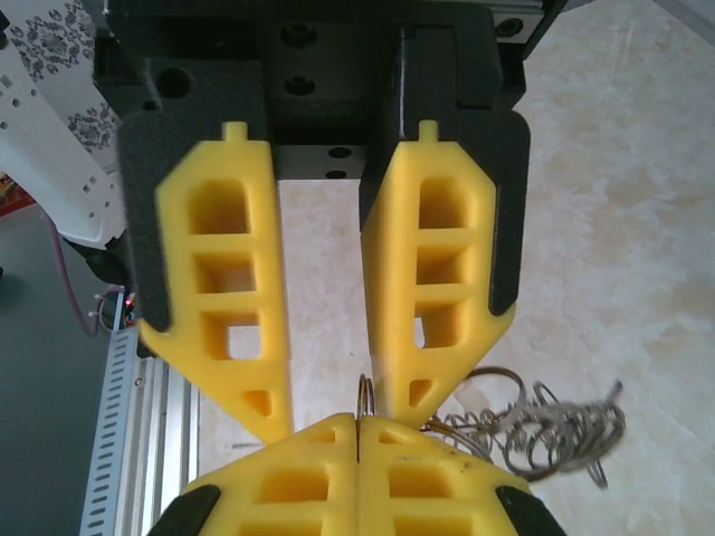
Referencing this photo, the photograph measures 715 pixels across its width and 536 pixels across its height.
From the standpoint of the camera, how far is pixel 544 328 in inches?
16.41

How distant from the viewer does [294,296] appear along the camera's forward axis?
0.517 meters

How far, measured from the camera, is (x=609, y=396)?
0.371 m

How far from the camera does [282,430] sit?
0.290 ft

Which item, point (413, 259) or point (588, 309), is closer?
point (413, 259)

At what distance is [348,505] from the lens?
0.195ft

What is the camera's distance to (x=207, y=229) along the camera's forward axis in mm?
92

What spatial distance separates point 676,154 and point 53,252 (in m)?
0.867

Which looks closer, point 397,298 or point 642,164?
point 397,298

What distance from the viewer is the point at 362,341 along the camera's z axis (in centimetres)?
46.2

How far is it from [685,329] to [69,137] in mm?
558

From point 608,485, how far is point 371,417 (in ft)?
1.130

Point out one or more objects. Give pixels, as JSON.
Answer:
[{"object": "keyring", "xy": [549, 430]}]

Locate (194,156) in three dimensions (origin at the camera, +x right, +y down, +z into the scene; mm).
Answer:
(-29, -21, 79)

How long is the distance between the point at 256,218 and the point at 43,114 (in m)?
0.362

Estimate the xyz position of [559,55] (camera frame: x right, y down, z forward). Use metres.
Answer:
(0.284, -0.307, 0.614)

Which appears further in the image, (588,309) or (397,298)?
(588,309)

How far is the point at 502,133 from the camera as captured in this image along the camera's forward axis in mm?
86
